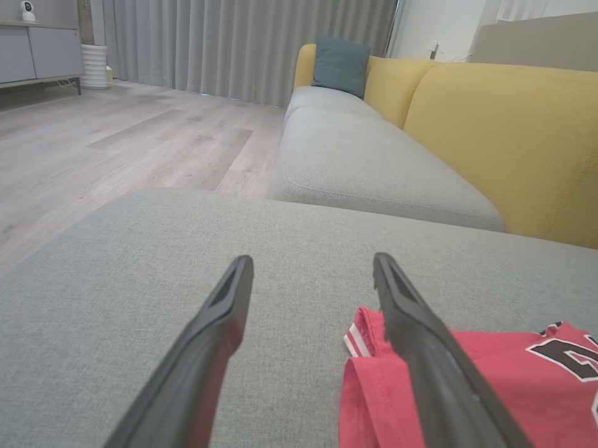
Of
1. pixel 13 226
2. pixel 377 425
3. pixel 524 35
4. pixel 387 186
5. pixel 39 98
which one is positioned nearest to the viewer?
pixel 377 425

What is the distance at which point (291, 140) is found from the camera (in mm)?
951

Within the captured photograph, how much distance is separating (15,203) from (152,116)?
1498 millimetres

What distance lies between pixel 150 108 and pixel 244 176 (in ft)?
5.023

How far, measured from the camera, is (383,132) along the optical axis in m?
1.193

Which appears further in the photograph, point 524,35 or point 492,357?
point 524,35

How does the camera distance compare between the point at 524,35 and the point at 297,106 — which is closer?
the point at 524,35

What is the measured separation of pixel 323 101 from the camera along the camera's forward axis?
5.894ft

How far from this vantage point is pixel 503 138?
81.7 cm

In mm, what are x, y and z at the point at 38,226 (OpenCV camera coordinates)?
(-804, 8, 945)

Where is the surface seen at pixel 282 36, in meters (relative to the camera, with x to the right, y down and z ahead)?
(-0.174, -2.008, 3.312)

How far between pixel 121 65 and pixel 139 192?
3.863 m

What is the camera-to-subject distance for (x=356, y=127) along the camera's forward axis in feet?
3.835

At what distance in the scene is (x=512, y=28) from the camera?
52.14 inches

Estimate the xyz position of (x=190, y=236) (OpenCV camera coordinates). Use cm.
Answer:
(-12.7, 1.4, 36.1)

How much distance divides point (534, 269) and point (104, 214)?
570mm

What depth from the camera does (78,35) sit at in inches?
95.59

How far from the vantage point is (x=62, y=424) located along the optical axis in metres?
0.175

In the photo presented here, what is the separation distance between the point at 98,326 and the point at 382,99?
84.89 inches

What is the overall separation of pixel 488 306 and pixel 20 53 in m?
2.829

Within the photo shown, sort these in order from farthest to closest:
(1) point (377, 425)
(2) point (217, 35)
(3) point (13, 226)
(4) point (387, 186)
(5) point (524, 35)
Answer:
(2) point (217, 35) → (5) point (524, 35) → (3) point (13, 226) → (4) point (387, 186) → (1) point (377, 425)

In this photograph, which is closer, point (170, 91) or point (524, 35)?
point (524, 35)

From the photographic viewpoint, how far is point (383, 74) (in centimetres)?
213.4
